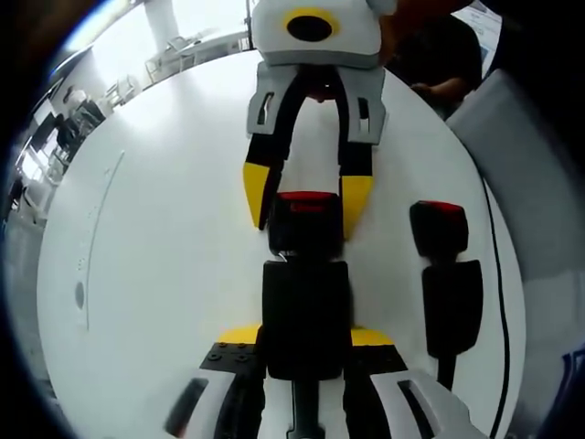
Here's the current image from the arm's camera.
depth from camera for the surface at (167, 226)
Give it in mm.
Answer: 155 millimetres
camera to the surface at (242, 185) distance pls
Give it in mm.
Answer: 169 millimetres
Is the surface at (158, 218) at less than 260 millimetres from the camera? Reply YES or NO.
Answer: YES
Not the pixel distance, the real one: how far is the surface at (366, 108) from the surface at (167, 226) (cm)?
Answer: 20 centimetres
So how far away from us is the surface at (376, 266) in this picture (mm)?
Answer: 141 millimetres
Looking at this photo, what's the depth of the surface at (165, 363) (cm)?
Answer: 11 centimetres
